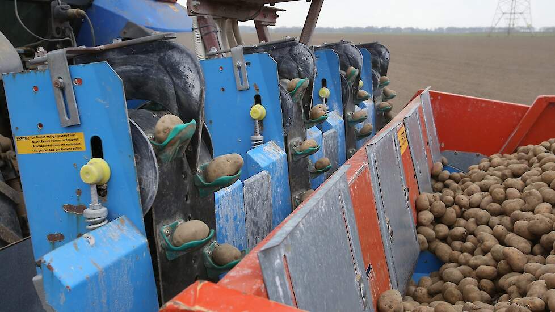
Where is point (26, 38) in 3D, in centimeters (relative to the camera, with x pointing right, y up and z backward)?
(-157, 73, -325)

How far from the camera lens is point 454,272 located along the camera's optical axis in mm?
2668

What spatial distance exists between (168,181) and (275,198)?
57.0 inches

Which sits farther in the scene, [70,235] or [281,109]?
[281,109]

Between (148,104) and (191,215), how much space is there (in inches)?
18.5

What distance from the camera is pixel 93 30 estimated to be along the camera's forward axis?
347cm

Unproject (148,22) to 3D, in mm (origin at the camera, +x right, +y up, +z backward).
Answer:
(-883, 910, -3570)

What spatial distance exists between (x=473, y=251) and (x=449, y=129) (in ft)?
6.61

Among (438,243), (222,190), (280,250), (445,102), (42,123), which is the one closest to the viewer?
(280,250)

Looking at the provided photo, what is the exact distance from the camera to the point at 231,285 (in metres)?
1.31

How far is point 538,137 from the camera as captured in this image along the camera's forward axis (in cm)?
440

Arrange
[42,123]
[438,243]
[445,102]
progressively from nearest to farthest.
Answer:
[42,123], [438,243], [445,102]

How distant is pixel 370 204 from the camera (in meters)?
2.35

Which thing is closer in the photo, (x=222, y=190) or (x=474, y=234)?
(x=222, y=190)

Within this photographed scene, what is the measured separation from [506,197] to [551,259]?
88 cm

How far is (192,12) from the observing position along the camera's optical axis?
380 cm

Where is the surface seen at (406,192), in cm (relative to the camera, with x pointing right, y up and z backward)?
(73, -21, -297)

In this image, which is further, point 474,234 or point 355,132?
point 355,132

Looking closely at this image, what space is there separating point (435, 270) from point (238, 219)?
123 centimetres

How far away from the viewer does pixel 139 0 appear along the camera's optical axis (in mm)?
3693

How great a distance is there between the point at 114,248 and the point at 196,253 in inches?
14.2

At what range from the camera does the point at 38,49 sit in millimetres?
1708

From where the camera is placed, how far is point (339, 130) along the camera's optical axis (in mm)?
4609
